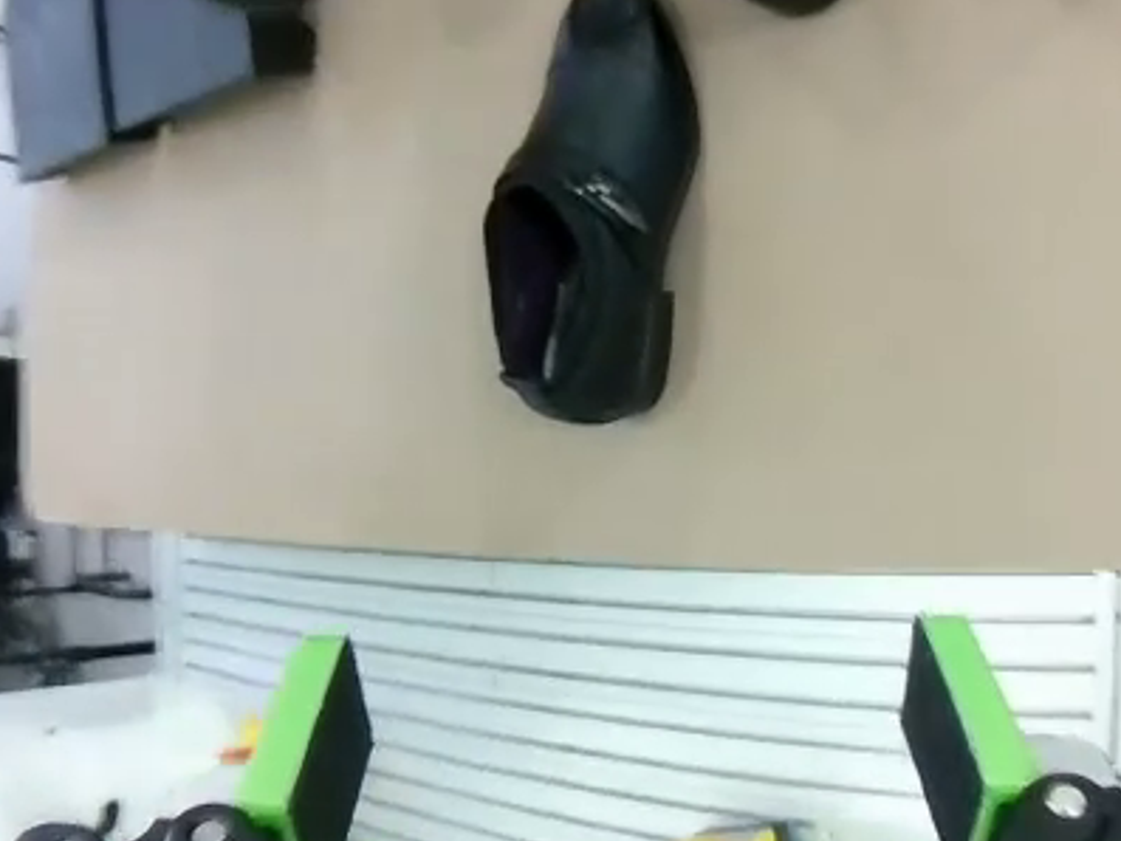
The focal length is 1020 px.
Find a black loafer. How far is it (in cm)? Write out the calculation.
Position in the image: (583, 210)
Endpoints: (498, 181), (680, 208)
Apparent size = sqrt((680 - 498)^2 + (208 - 181)^2) = 184 px
True size: about 10.1 cm
Depth = focal length * true size / apparent size = 1020 * 10.1 / 184 = 56.0 cm
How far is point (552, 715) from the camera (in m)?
0.780
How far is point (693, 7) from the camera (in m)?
0.588
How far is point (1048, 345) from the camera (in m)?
0.466
